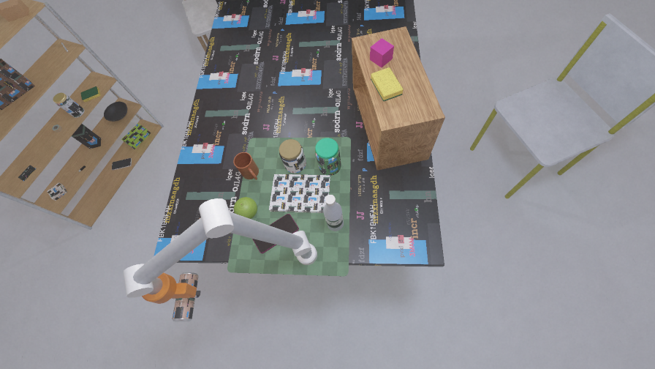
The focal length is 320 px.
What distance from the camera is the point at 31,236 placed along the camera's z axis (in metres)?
2.175

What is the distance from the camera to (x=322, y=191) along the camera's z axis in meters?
1.206

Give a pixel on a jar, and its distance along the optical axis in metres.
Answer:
(328, 156), 1.117 metres

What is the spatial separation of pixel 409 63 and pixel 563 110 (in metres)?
1.124

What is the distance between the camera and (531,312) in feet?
5.637

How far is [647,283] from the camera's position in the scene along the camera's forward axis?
1727 millimetres

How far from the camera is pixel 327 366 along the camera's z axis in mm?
1700

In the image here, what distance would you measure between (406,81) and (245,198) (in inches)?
26.94

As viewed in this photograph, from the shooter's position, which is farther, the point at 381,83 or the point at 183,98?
the point at 183,98

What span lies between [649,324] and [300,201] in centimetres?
191.9

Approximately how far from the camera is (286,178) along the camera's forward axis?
1.242 m

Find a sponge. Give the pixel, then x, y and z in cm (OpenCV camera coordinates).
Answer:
[387,84], at (19.1, -32.1, 103.5)

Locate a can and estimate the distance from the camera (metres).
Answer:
[185,304], 0.928 metres

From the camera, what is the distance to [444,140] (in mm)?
2200

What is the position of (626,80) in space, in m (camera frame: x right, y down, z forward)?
(1.349, -0.466, 1.451)

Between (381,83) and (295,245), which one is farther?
(381,83)

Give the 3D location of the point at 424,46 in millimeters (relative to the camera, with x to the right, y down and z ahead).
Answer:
(772, -1098, 2567)

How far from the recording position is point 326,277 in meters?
1.890

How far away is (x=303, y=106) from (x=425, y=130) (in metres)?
0.573

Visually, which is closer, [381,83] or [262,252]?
[381,83]
